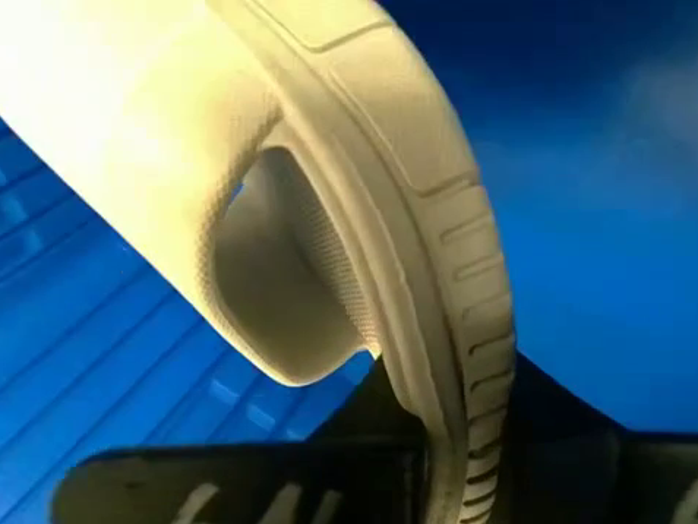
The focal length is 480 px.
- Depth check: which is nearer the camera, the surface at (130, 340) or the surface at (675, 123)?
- the surface at (675, 123)
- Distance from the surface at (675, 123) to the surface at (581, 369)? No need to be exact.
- 12 centimeters
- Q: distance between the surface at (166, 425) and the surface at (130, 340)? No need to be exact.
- 7 centimeters
